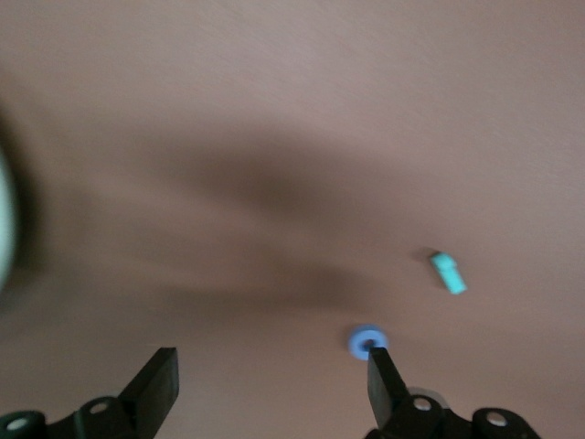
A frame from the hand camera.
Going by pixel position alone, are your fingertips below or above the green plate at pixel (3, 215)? below
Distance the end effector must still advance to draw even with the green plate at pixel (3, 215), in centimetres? 2.3 cm
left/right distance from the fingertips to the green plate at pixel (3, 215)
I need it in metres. left 0.141 m
